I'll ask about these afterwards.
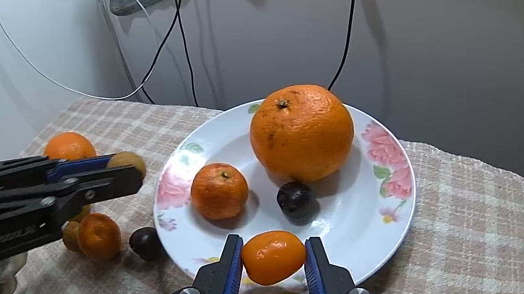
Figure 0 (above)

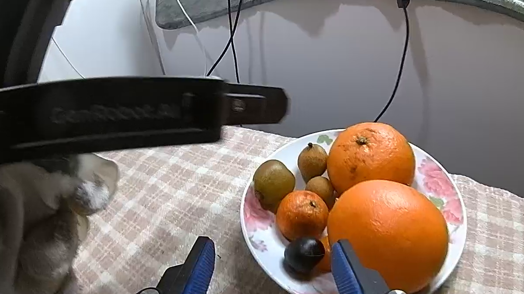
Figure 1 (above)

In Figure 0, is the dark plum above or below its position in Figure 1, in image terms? Above
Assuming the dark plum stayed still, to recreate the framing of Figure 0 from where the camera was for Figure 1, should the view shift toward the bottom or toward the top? Toward the bottom
